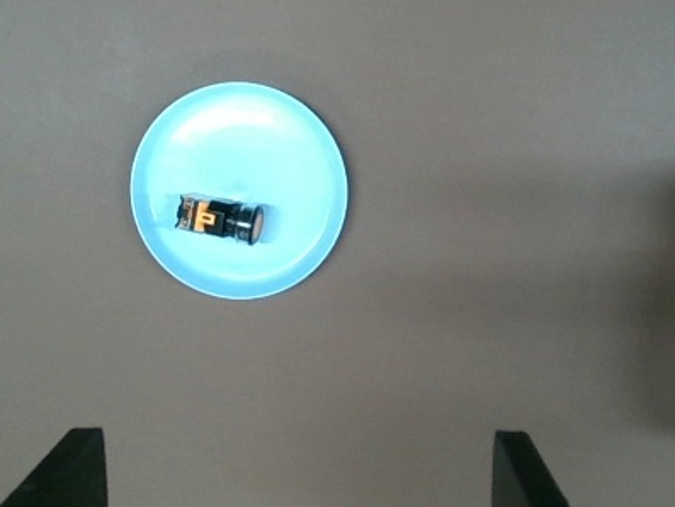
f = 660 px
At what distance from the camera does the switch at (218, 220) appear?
Approx. 54 cm

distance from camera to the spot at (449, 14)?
Approx. 55 cm

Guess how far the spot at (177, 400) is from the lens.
Approx. 62 cm

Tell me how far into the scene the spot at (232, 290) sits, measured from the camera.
Approx. 58 cm

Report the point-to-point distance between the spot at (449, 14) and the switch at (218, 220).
Approx. 26 cm

